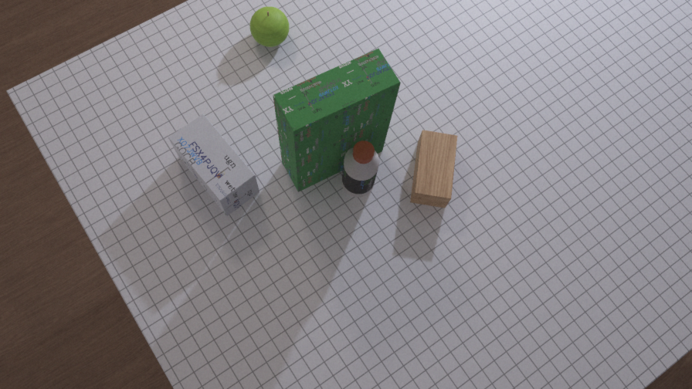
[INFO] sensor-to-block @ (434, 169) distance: 0.905 m
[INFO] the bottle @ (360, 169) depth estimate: 0.840 m
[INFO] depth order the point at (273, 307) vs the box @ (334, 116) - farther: the point at (273, 307)
